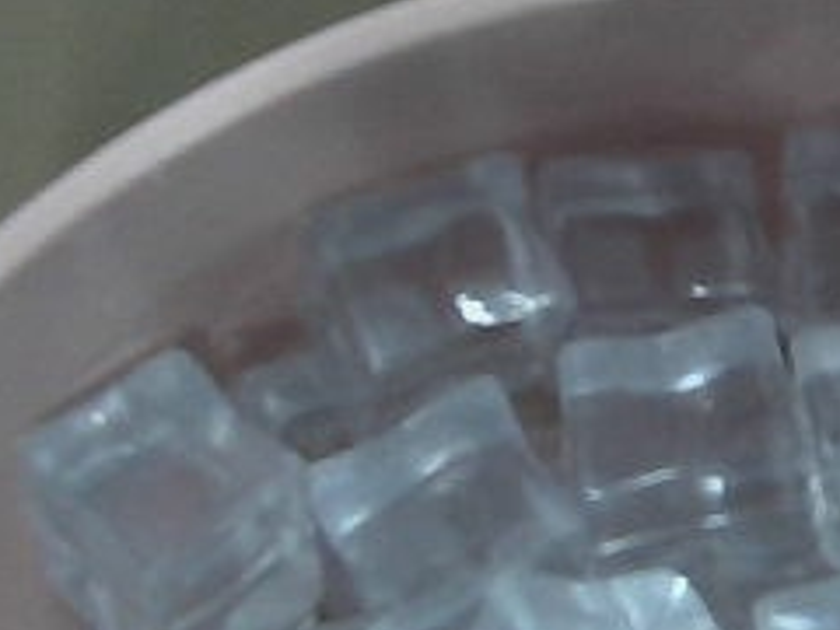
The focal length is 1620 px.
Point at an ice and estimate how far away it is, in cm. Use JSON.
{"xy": [162, 502], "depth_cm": 16.2}
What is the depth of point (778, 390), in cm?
16.4
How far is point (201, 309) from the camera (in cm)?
16.3
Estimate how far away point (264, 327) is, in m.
0.17
